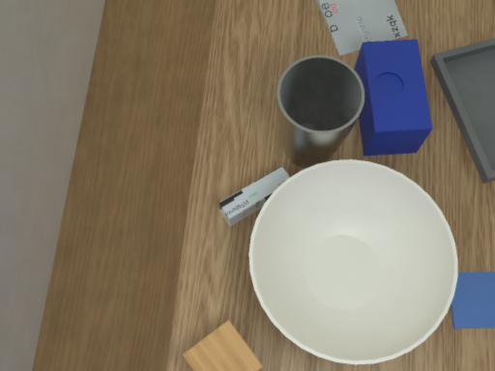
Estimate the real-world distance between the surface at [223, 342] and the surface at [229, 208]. 0.130 m
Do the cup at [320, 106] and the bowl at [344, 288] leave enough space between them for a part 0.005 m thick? yes
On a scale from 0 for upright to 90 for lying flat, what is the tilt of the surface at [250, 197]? 89°
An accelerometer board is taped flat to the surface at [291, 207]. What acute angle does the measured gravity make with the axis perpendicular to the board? 58°
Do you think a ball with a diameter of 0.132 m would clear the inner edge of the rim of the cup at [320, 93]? no
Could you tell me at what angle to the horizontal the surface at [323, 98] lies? 83°
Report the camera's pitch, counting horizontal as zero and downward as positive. 71°
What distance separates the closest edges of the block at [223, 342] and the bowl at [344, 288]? 0.030 m
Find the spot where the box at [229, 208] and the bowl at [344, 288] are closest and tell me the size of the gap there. 0.018 m
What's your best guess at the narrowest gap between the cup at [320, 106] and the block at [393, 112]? 0.021 m
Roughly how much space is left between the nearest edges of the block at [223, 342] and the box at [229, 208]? 0.098 m
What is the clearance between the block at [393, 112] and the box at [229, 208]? 0.084 m
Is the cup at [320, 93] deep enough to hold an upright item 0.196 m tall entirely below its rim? no
